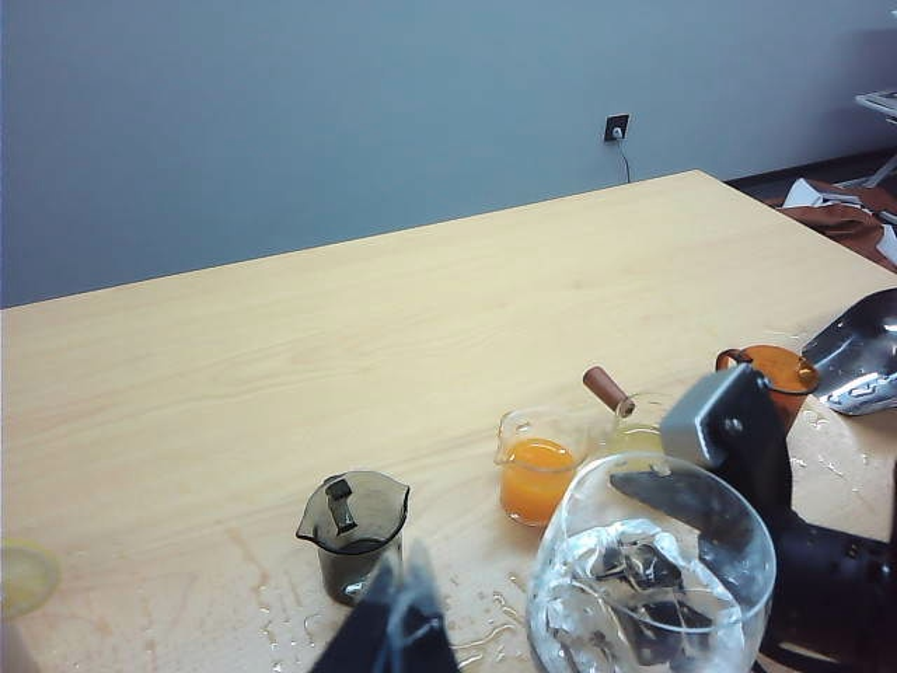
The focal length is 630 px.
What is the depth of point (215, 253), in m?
1.826
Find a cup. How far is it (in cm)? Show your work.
Pixel: (655, 571)
Edge pixels: (536, 562), (775, 562)
Apparent span = 775 − 536 = 239 px
Actual span ≈ 7.4 cm
Distance = focal length × actual span / apparent span = 630 × 7.4 / 239 = 19.5 cm
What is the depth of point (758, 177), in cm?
278.5
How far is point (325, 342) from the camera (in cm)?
59.5
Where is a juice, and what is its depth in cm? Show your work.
Pixel: (537, 476)
Edge pixels: (514, 517), (551, 442)
Apparent span = √((551 − 514)² + (517 − 442)²) = 84 px
Actual span ≈ 5.7 cm
Distance = focal length × actual span / apparent span = 630 × 5.7 / 84 = 42.8 cm
